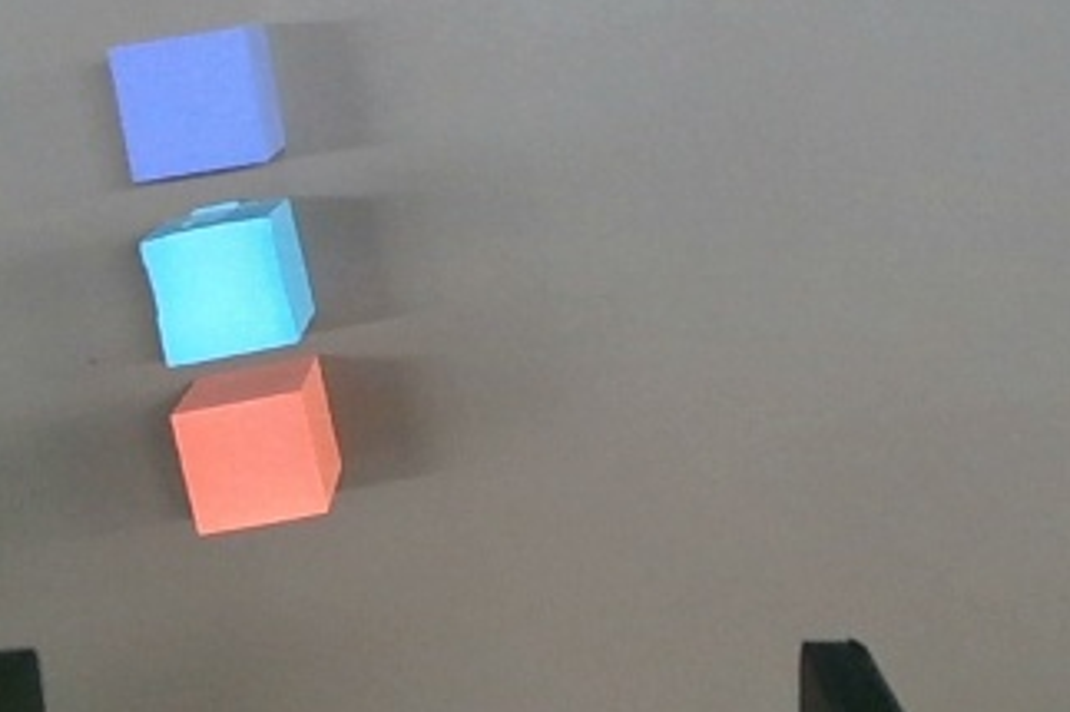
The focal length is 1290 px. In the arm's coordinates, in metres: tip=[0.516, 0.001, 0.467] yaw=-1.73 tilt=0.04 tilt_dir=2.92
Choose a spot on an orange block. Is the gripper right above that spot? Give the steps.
Orange block: pixel (253, 425)
Going straight down, the gripper lands at: (479, 170)
Error right in the picture ≈ -0.104 m
Error up in the picture ≈ -0.108 m
Picture right, in the arm's axes = (cos(yaw), sin(yaw)) = (cos(-1.73), sin(-1.73)) = (-0.159, -0.987)
Picture up, in the arm's axes = (-sin(yaw), cos(yaw)) = (0.987, -0.159)
Move = error right × picture right + error up × picture up = -0.104 × (-0.159, -0.987) + (-0.108) × (0.987, -0.159) = (-0.090, 0.120) m
Goal = tip + move = (0.516, 0.001) + (-0.090, 0.120) = (0.426, 0.121) m
Distance to move = √((-0.090)² + 0.120²) = 0.150 m
Lined up (within 0.02 m)? 0.150 ≥ 0.02, so no
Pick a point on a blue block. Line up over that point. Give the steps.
Blue block: pixel (223, 263)
Going straight down, the gripper lands at: (479, 170)
Error right in the picture ≈ -0.112 m
Error up in the picture ≈ -0.030 m
Picture right, in the arm's axes = (cos(yaw), sin(yaw)) = (cos(-1.73), sin(-1.73)) = (-0.159, -0.987)
Picture up, in the arm's axes = (-sin(yaw), cos(yaw)) = (0.987, -0.159)
Move = error right × picture right + error up × picture up = -0.112 × (-0.159, -0.987) + (-0.030) × (0.987, -0.159) = (-0.012, 0.115) m
Goal = tip + move = (0.516, 0.001) + (-0.012, 0.115) = (0.504, 0.116) m
Distance to move = √((-0.012)² + 0.115²) = 0.116 m
Lined up already (within 0.02 m)? 0.116 ≥ 0.02, so no
